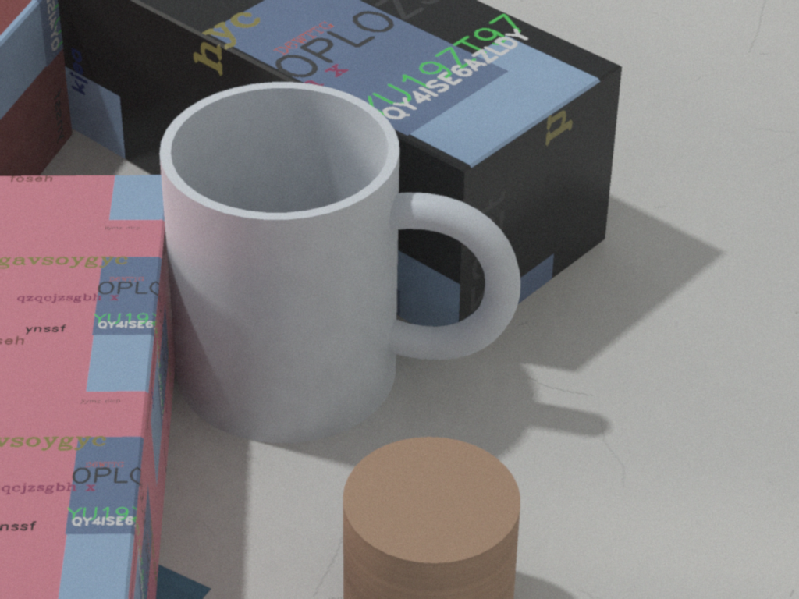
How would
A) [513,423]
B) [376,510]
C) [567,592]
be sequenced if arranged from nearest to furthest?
[376,510] < [567,592] < [513,423]

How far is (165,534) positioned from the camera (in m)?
0.56

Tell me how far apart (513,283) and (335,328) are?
0.05 metres

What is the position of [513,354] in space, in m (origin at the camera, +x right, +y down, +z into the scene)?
(0.035, 0.017, 0.616)

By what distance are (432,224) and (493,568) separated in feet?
0.34

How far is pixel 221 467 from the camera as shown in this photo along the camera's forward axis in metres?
0.58

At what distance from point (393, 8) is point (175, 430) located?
156 mm

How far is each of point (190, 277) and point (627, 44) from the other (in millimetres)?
259

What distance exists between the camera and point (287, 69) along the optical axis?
613mm

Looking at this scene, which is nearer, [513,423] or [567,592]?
[567,592]

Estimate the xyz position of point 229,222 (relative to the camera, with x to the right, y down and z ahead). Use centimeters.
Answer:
(-4.5, -2.1, 53.7)

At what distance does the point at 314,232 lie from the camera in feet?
1.76

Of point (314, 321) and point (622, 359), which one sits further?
point (622, 359)

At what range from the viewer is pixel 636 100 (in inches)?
28.59

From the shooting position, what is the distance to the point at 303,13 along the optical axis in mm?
639

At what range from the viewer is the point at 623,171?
692 millimetres

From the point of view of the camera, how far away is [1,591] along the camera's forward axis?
465 millimetres
